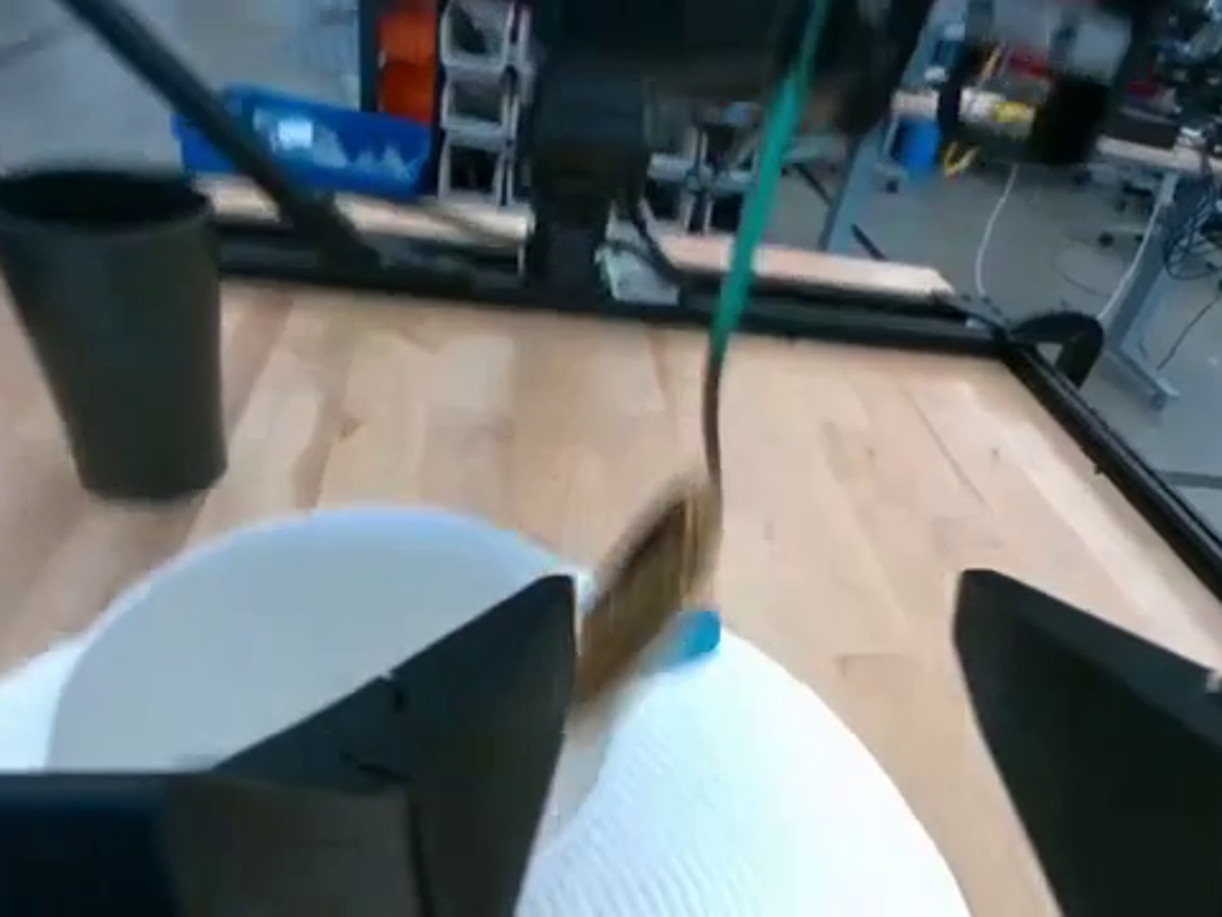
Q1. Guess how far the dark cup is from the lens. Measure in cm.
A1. approx. 28.8 cm

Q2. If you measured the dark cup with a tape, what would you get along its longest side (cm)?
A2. approx. 13.7 cm

